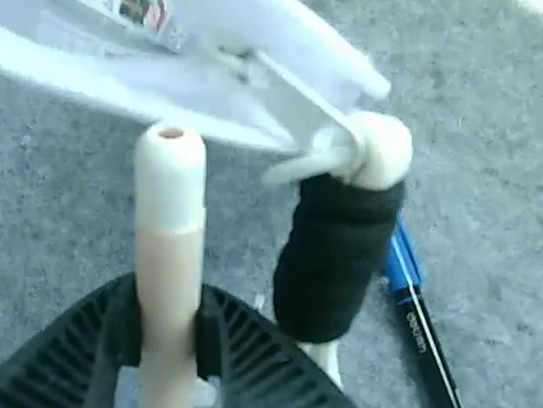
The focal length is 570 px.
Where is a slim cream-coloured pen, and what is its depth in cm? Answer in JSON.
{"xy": [171, 156], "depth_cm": 10.7}
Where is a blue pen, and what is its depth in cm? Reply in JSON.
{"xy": [400, 270], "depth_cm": 23.0}
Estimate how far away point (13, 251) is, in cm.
24.6
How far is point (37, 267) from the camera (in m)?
0.243
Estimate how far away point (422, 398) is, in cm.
21.7
